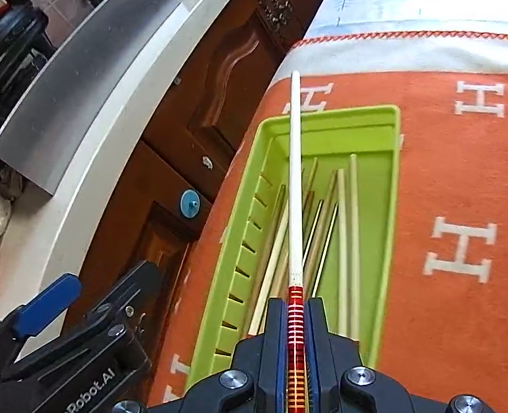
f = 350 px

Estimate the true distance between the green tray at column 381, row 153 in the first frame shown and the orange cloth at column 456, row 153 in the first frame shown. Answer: about 0.063 meters
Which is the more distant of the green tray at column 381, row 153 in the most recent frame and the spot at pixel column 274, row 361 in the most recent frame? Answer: the green tray at column 381, row 153 in the most recent frame
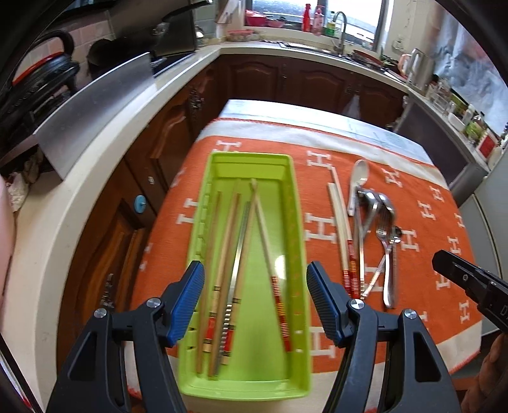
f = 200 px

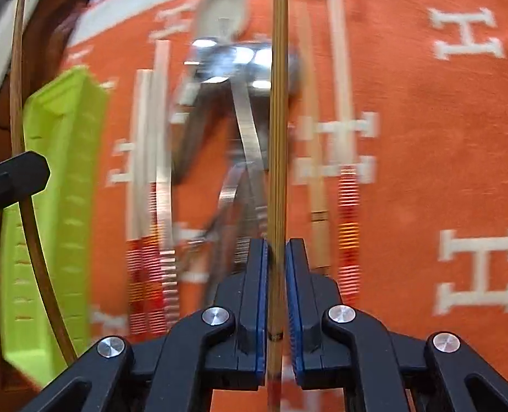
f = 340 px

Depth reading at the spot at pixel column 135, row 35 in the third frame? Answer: about 0.318 meters
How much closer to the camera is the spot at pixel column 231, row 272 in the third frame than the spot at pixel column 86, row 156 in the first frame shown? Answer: 0.121 meters
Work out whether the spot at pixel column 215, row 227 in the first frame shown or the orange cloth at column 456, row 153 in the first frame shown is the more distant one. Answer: the spot at pixel column 215, row 227 in the first frame shown
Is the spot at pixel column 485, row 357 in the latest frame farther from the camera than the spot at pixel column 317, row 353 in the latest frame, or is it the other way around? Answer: the spot at pixel column 485, row 357 in the latest frame
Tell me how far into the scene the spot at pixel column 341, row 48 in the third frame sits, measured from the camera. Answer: about 0.202 meters
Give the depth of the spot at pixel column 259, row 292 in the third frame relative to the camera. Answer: about 0.092 meters
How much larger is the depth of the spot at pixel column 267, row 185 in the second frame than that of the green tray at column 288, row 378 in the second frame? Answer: about 0.143 meters
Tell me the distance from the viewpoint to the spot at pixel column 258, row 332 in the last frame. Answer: about 0.078 meters
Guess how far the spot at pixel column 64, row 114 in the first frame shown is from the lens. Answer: about 0.334 meters
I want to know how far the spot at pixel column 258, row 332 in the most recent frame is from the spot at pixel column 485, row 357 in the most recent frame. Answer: about 0.139 meters
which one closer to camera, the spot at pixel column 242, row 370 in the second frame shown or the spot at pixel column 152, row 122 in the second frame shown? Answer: the spot at pixel column 242, row 370 in the second frame shown
